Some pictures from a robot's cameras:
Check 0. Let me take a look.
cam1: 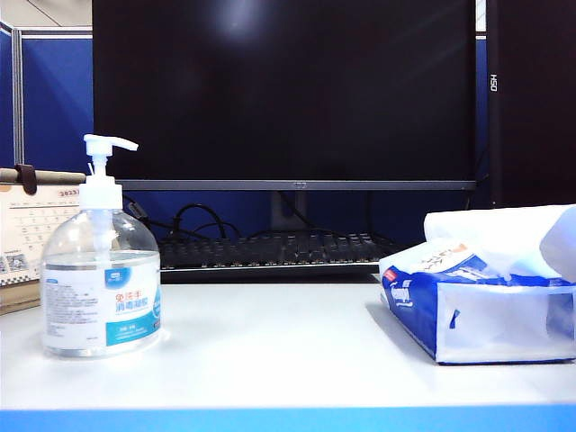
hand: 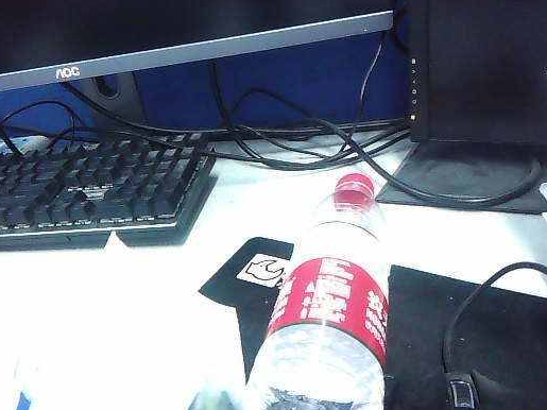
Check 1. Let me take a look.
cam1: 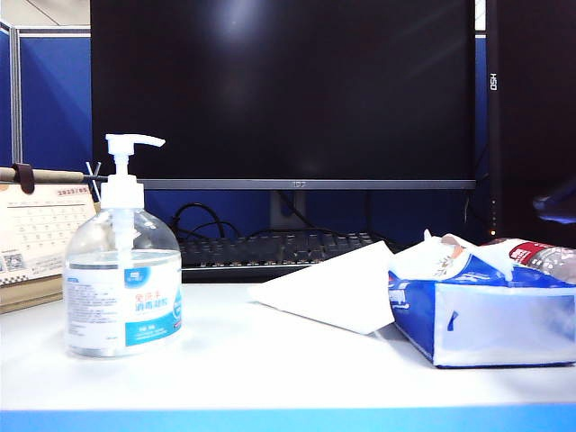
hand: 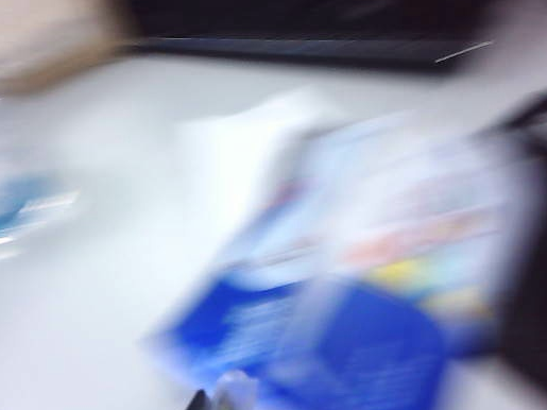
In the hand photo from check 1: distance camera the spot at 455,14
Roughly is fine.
Approx. 0.36m.
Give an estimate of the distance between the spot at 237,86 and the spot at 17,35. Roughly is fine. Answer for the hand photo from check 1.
Approx. 0.23m.
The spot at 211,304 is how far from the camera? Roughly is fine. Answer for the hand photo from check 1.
Approx. 0.19m.
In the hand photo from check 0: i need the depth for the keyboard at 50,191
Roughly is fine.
Approx. 0.46m.
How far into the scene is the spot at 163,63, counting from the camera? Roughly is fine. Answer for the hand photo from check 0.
Approx. 0.45m.
